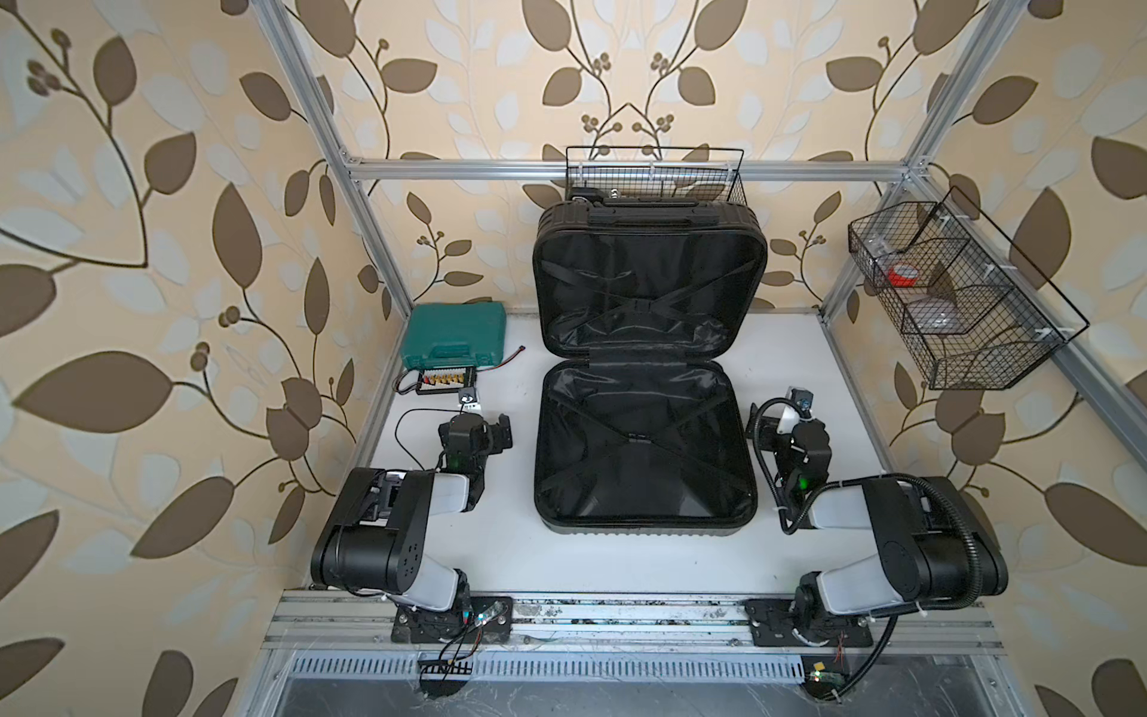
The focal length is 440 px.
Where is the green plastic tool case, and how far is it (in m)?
(437, 335), 1.133 m
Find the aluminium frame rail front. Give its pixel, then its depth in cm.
(558, 640), 74.3 cm
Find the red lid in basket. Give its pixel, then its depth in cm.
(905, 275), 82.7 cm
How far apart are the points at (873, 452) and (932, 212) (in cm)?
50.3
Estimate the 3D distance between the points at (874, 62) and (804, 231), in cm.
36.3
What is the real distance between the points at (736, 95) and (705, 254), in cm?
30.1
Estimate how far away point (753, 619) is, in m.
0.753
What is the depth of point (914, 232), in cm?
88.0
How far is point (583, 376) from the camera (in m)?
1.009
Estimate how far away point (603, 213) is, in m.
0.740
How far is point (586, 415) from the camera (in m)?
0.920
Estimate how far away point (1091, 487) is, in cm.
61.0
